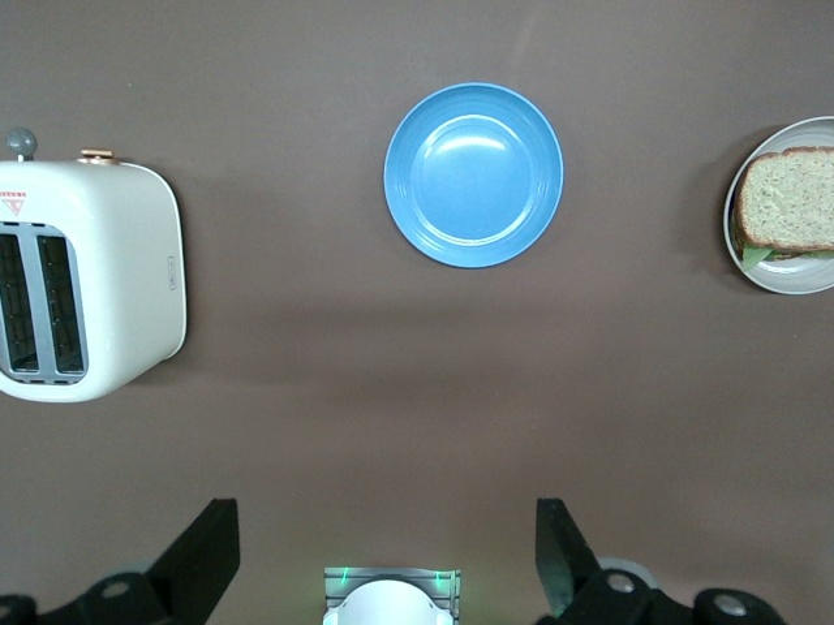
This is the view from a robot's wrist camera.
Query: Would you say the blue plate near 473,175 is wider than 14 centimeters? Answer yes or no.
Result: yes
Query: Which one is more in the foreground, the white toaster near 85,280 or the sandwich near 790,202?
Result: the white toaster
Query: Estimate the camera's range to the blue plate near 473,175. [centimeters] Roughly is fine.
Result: 58 centimeters
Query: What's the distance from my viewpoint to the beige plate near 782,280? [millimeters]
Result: 601 millimeters
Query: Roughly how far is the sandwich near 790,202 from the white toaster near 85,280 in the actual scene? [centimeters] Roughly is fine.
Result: 71 centimeters
